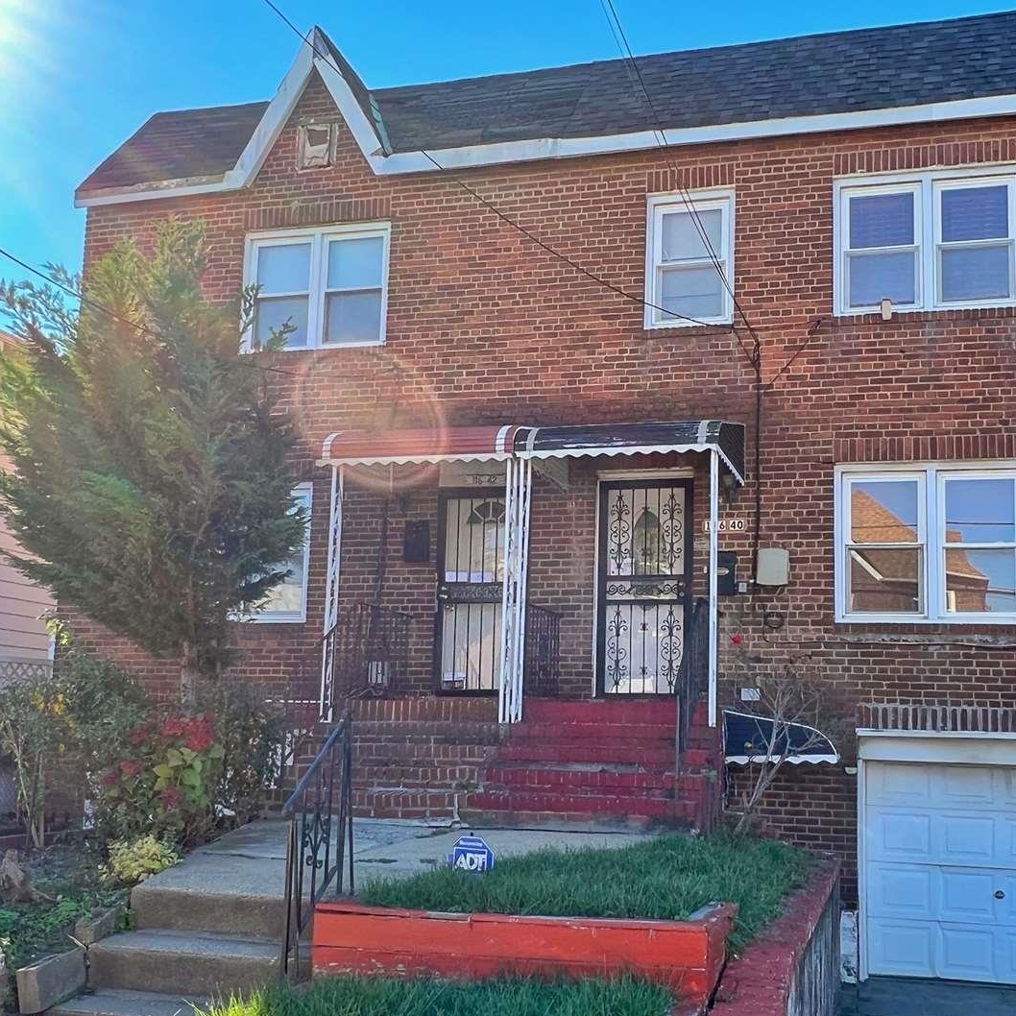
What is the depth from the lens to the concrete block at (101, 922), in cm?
641.4
